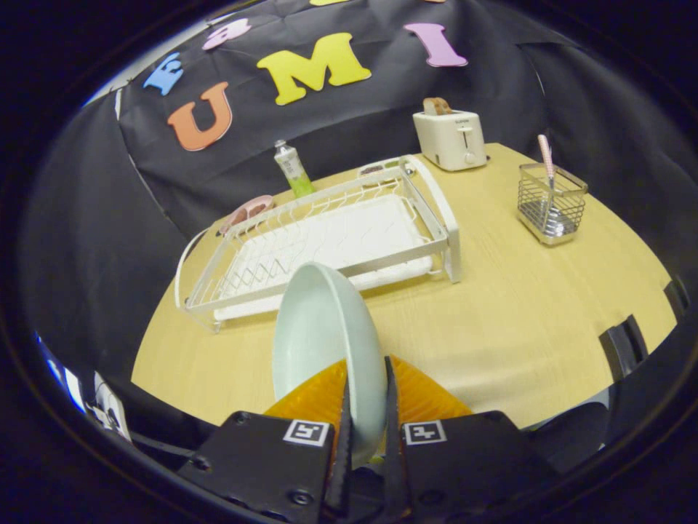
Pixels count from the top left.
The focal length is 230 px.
> At what distance from the camera does the green tube located at (292, 169) appear in m? Number only.
0.574
> camera to the spot at pixel (388, 114) distance pls
I need it in m. Number only.
0.651
> Work out how far the white toaster located at (451, 138) is from the camera's viewpoint. I need it in m. Number only.
0.440
> Relative to the camera, is the pink dish located at (246, 212) nearer than the pink-handled spoon located at (546, 161)?
no
> What's the depth of the wooden table located at (519, 319) in this frame in m? Number only.
0.200
> how far apart the wooden table located at (519, 319) and the white toaster located at (451, 138)
I need it in m. Number only.
0.478
> How distant is the green tube located at (292, 169) from the pink-handled spoon located at (546, 161) in m? Number only.
0.576
> depth of the spot at pixel (345, 140)
I need it in m. Number only.
0.733
